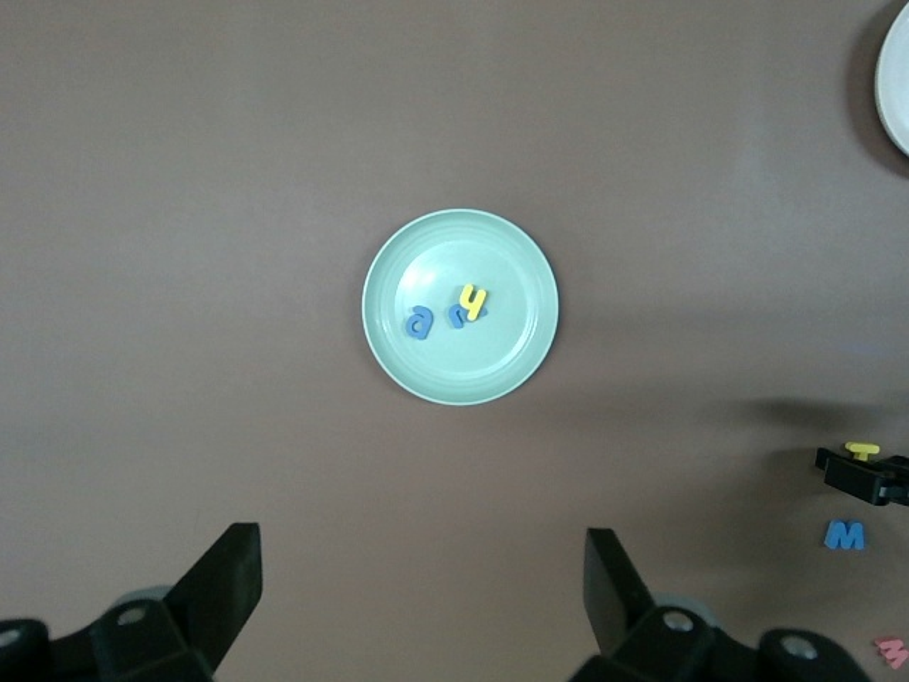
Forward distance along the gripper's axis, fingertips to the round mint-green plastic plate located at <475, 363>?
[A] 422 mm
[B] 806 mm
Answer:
A
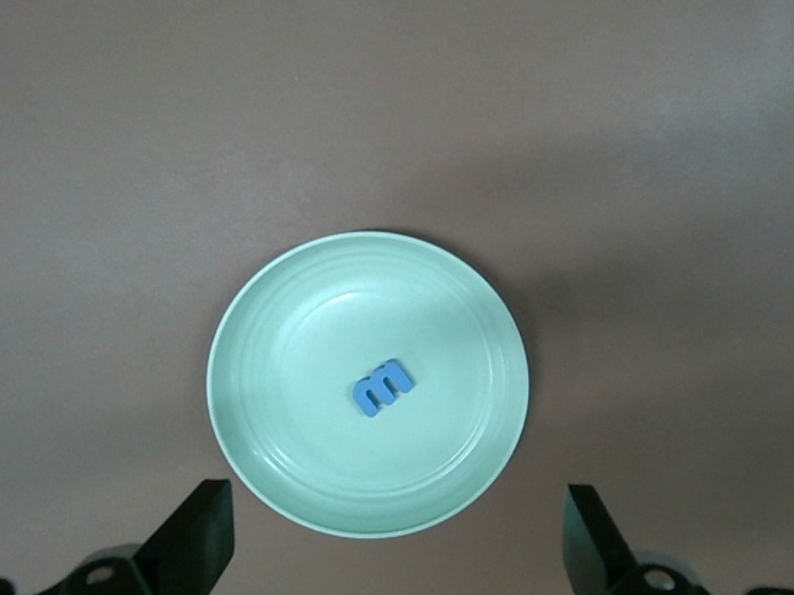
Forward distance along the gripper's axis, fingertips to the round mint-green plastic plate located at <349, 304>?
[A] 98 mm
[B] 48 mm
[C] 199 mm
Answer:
C
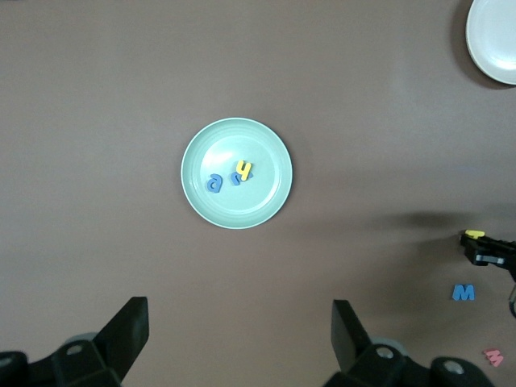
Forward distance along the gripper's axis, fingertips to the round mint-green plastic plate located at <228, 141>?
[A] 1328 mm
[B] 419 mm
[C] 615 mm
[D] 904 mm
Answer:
B
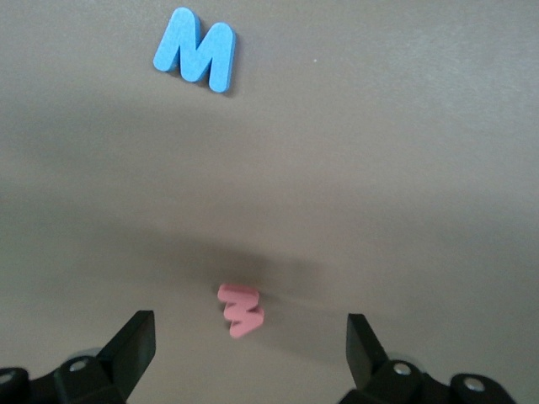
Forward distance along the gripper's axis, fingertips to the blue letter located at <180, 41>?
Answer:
6 mm.
